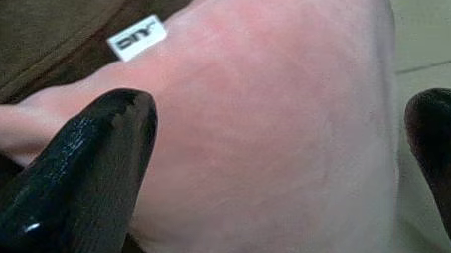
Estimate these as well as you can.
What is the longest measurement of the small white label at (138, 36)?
3.2 cm
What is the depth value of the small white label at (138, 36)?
22.9 cm
